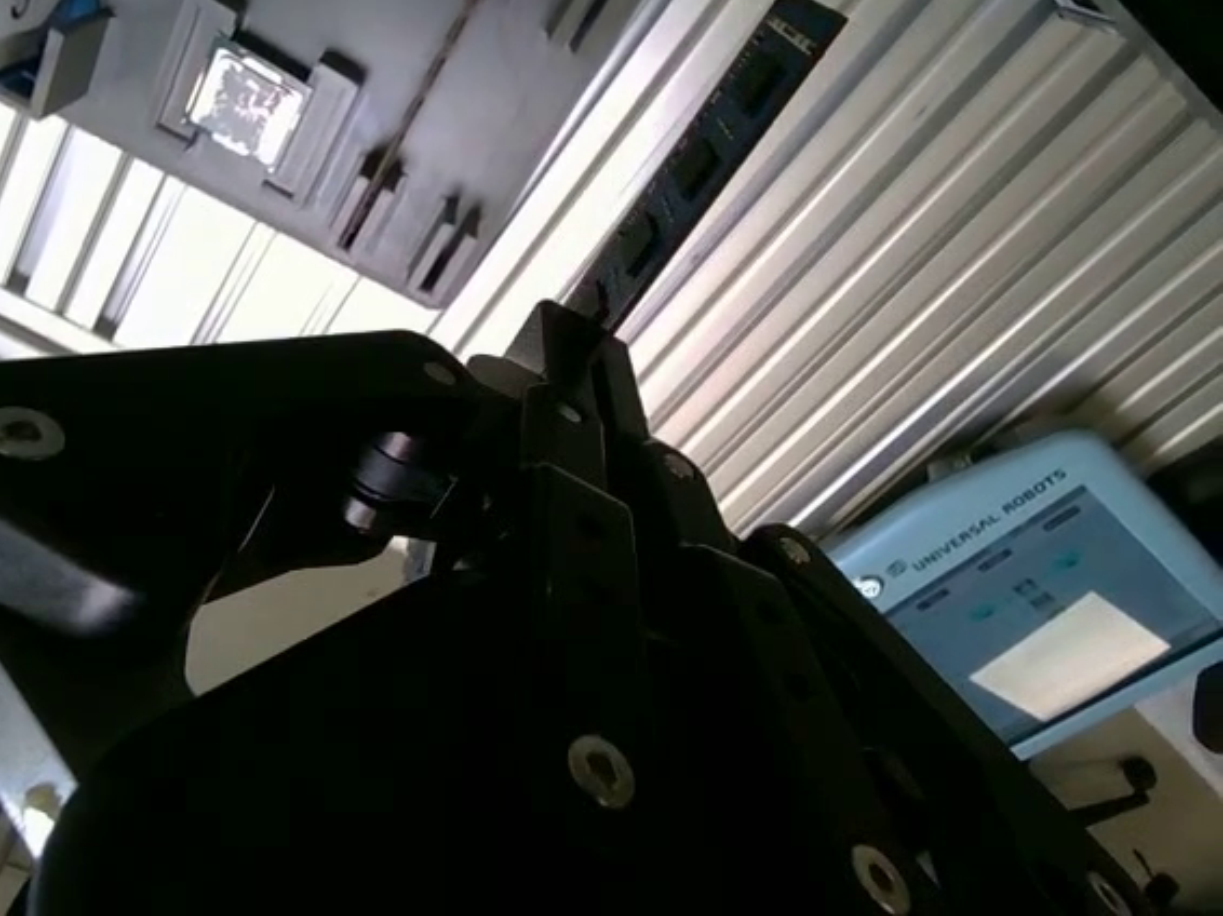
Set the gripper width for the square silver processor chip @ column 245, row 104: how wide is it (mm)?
37

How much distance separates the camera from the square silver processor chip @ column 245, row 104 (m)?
0.310

